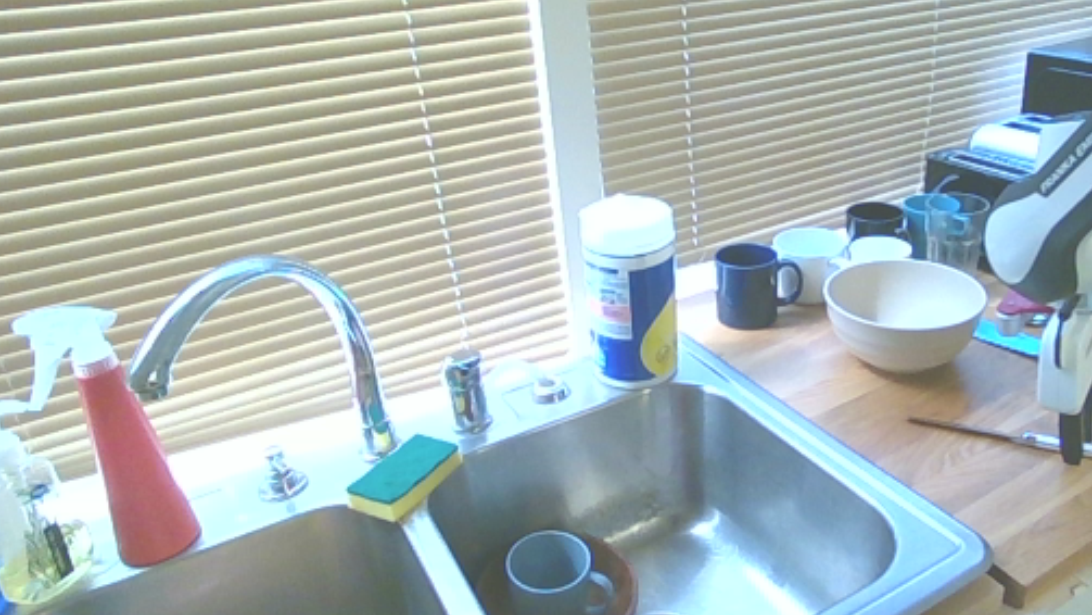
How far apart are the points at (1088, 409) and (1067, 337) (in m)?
0.170
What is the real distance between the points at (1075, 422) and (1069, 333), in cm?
12.0
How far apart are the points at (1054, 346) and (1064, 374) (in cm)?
3.0
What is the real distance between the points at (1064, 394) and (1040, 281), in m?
0.152
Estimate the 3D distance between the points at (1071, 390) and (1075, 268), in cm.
15.3
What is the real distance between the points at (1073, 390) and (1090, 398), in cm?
14.3
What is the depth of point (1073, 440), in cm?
83.5
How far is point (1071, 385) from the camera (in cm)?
75.3
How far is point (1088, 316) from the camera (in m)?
0.781
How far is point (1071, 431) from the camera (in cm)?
83.1
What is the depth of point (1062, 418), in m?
0.829
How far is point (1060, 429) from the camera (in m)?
0.836
